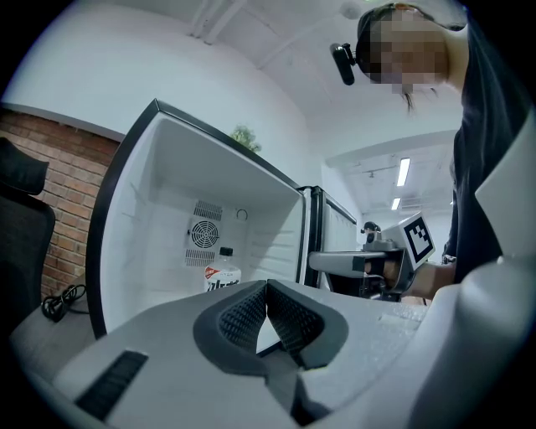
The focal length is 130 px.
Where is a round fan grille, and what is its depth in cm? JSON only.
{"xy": [202, 235], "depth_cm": 35.1}
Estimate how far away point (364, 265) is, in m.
0.14
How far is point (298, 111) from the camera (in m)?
1.74
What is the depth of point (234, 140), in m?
0.21
